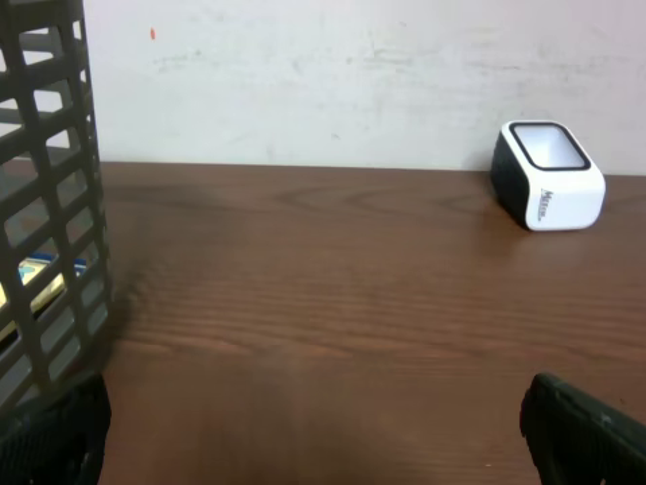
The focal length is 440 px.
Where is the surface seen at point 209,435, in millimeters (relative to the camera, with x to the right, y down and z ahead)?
(-70, 118, 264)

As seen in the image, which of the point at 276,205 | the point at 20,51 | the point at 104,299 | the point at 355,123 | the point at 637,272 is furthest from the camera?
the point at 355,123

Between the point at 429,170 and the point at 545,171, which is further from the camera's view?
the point at 429,170

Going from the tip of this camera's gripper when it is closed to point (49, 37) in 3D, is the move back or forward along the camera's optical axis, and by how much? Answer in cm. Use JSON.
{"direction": "forward", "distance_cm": 9.7}

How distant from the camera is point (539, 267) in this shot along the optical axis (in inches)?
16.73

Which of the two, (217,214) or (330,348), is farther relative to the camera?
(217,214)

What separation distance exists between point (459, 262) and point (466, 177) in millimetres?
212

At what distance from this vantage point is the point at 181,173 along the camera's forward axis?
0.581 metres

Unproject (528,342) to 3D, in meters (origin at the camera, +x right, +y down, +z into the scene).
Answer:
(0.158, 0.077, 0.339)

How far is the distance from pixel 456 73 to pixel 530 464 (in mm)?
448

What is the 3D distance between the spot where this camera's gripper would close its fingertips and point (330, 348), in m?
0.237

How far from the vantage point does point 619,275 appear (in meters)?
0.419

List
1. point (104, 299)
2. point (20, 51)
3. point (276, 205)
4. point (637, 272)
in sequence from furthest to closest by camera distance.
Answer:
point (276, 205)
point (637, 272)
point (104, 299)
point (20, 51)

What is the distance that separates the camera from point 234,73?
1.791 feet

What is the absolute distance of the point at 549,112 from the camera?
1.876 feet

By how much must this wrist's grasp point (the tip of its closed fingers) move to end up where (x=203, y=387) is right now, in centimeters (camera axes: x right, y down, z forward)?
(-7.8, 6.4, 19.8)

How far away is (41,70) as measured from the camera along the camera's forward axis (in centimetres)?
18.3

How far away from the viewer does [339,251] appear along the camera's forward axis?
436 millimetres

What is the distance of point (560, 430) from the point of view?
0.083 metres

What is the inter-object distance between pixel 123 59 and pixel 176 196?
18.6 cm

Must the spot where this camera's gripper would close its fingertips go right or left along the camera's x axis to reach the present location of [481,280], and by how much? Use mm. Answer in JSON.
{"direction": "right", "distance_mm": 148}

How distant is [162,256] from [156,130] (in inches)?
9.58

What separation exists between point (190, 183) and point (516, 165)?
388mm

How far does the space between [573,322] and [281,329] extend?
238mm

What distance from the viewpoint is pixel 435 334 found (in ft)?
1.128

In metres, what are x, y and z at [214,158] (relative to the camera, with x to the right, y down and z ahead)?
(-0.151, -0.117, 0.606)
